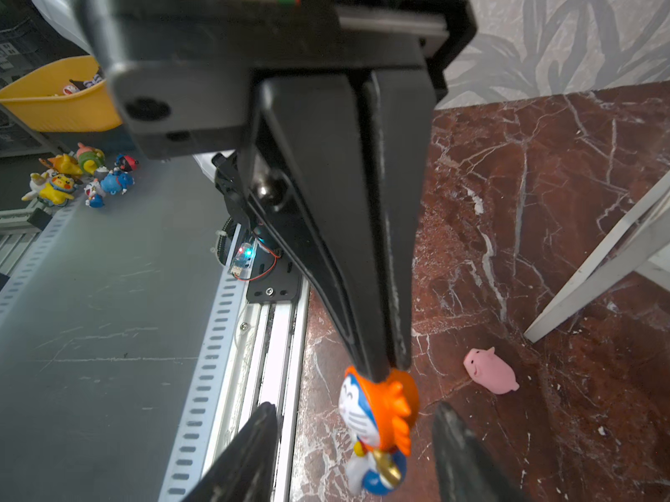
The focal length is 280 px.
If I'm looking through this camera, how far away is the orange mane?
around 3.5 inches
right of the claw: the pink rubbery pig? Yes or no?
yes
how much to nudge the hand left or right for the orange mane
0.5 inches right
From the fingertips, how far forward (along the gripper axis) is the pink rubbery pig?
around 5.3 inches
